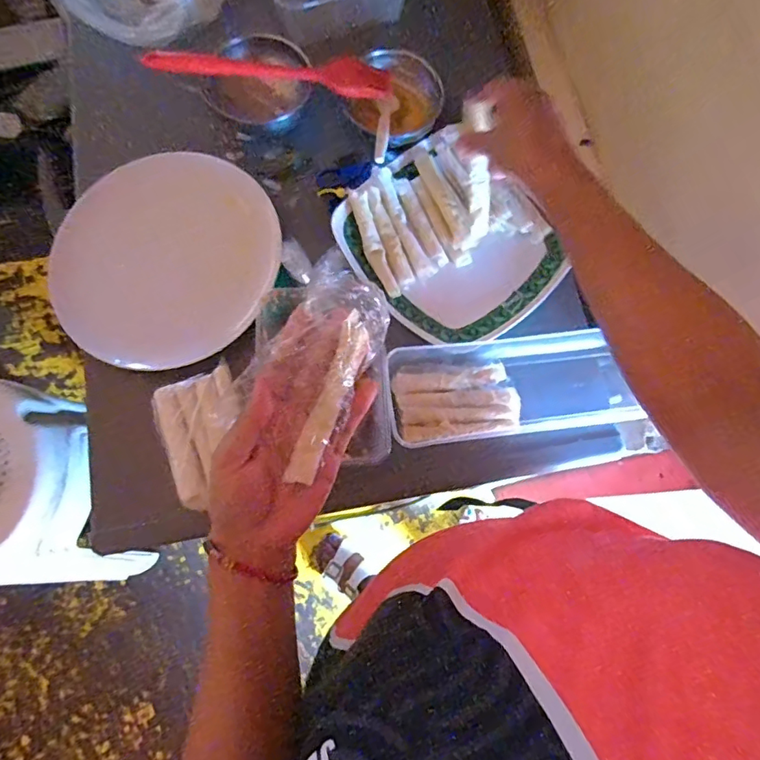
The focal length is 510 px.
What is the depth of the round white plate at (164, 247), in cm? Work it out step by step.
Endpoints: (47, 263), (281, 263)
Actual size ≈ 24.2 cm
Size in the image = 281 - 47 = 234 px
Depth = focal length * actual size / size in the image = 510 * 24.2 / 234 = 52.7 cm
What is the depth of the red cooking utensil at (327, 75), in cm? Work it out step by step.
Endpoints: (146, 67), (389, 77)
Actual size ≈ 26.3 cm
Size in the image = sqrt((389 - 146)^2 + (77 - 67)^2) = 243 px
Depth = focal length * actual size / size in the image = 510 * 26.3 / 243 = 55.2 cm
